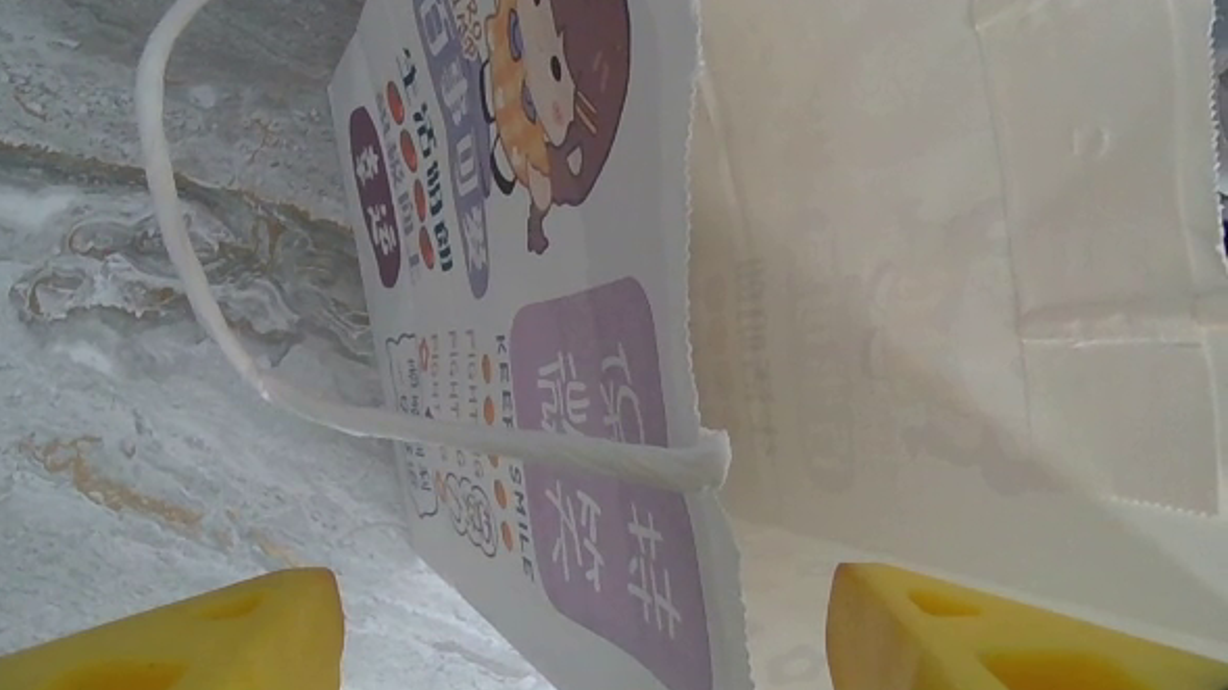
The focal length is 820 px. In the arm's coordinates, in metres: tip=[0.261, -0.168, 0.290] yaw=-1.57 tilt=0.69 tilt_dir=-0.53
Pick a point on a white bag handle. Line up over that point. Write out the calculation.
White bag handle: pixel (682, 470)
Spot straight below the gripper: (332, 470)
Error right in the image ≈ 0.012 m
Error up in the image ≈ 0.016 m
Image right, in the arm's axes = (cos(yaw), sin(yaw)) = (cos(-1.57), sin(-1.57)) = (0.001, -1.000)
Image up, in the arm's axes = (-sin(yaw), cos(yaw)) = (1.000, 0.001)
Move = error right × image right + error up × image up = 0.012 × (0.001, -1.000) + 0.016 × (1.000, 0.001) = (0.016, -0.012) m
Goal = tip + move = (0.261, -0.168) + (0.016, -0.012) = (0.277, -0.180) m
Distance to move = √(0.016² + (-0.012)²) = 0.02000 m
Lined up already (within 0.02 m)? 0.02000 ≥ 0.02, so no
